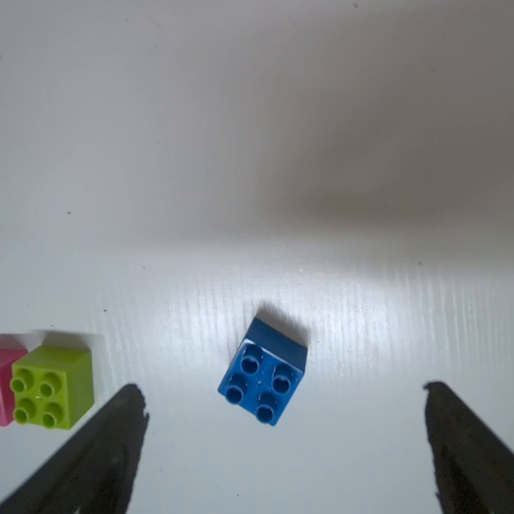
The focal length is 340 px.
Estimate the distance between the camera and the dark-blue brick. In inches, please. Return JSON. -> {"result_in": 6.2}
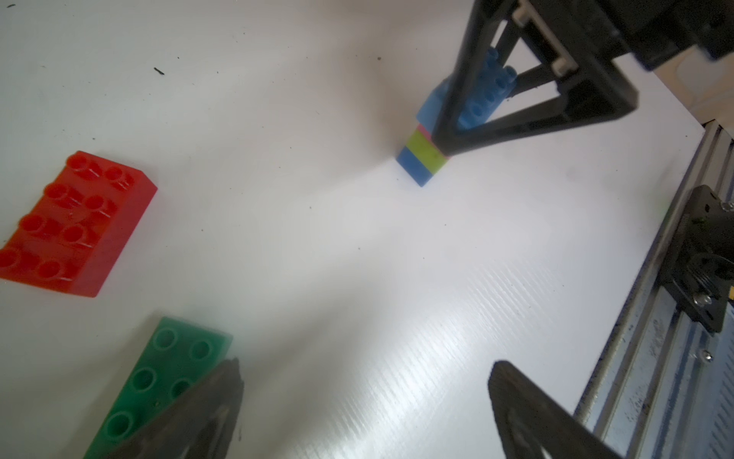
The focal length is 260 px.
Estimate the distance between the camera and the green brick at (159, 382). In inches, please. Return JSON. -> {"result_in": 4.4}
